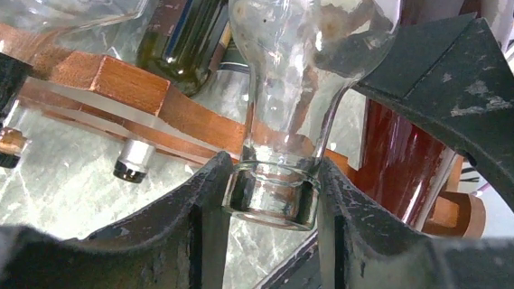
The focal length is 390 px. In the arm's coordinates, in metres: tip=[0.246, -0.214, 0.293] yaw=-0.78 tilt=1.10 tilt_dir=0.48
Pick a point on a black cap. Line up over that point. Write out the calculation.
Black cap: at (125, 172)
Spot straight below the gripper: (276, 158)
Error right in the picture ~ -0.018 m
Error up in the picture ~ -0.013 m
Picture right, in the arm's axes = (cos(yaw), sin(yaw)) = (cos(-0.78), sin(-0.78)) = (0.711, -0.703)
Picture up, in the arm's axes = (-sin(yaw), cos(yaw)) = (0.703, 0.711)
Move = error right * picture right + error up * picture up = -0.018 * (0.711, -0.703) + (-0.013) * (0.703, 0.711) = (-0.022, 0.003) m
New position = tip + move = (0.246, -0.214) + (-0.022, 0.003) = (0.224, -0.211) m
Distance to move = sqrt((-0.022)**2 + 0.003**2) = 0.022 m
Already lined up (within 0.02 m)? 0.022 >= 0.02, so no
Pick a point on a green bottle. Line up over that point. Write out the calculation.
Green bottle: at (185, 38)
Spot straight below the gripper: (276, 158)
Error right in the picture ~ 0.020 m, ignoring height (the point only appears left of the landing spot because of the viewpoint)
Error up in the picture ~ 0.110 m
Picture right, in the arm's axes = (cos(yaw), sin(yaw)) = (cos(-0.78), sin(-0.78)) = (0.711, -0.703)
Picture up, in the arm's axes = (-sin(yaw), cos(yaw)) = (0.703, 0.711)
Move = error right * picture right + error up * picture up = 0.020 * (0.711, -0.703) + 0.110 * (0.703, 0.711) = (0.092, 0.064) m
New position = tip + move = (0.246, -0.214) + (0.092, 0.064) = (0.338, -0.150) m
Distance to move = sqrt(0.092**2 + 0.064**2) = 0.112 m
Already lined up (within 0.02 m)? 0.112 >= 0.02, so no
